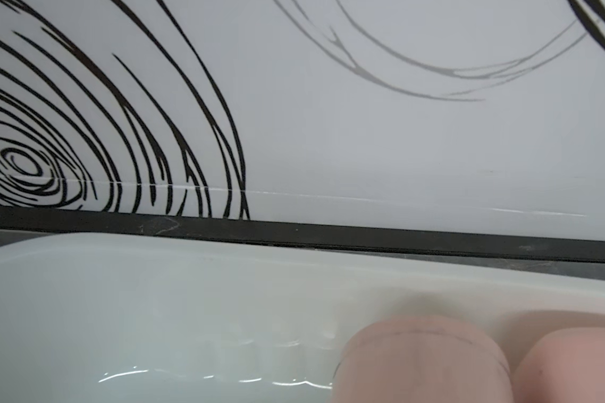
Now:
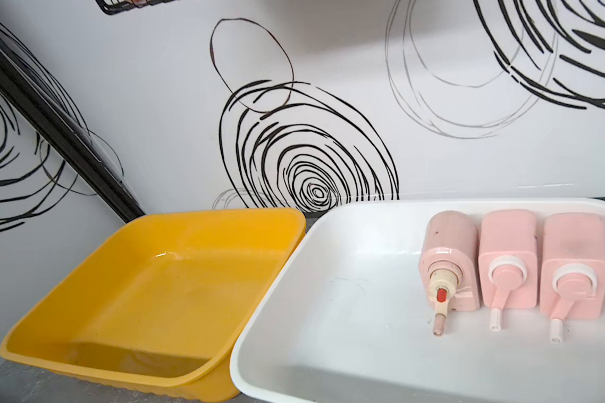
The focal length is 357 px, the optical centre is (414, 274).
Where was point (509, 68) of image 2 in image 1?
out of view
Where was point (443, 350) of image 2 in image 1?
out of view
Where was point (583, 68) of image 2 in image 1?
out of view
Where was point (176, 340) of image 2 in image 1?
out of view
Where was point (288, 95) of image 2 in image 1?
out of view
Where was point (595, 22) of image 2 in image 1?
out of view
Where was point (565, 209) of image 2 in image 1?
out of view
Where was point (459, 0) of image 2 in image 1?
out of view
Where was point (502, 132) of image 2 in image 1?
[492, 95]
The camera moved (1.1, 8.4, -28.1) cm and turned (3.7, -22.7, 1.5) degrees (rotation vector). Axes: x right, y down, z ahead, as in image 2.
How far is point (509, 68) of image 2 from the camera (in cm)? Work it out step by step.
Match in image 1: out of view, so can't triangulate
Estimated depth ≈ 42.2 cm
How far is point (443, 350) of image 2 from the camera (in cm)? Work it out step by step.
Match in image 1: out of view, so can't triangulate
Estimated depth ≈ 36.4 cm
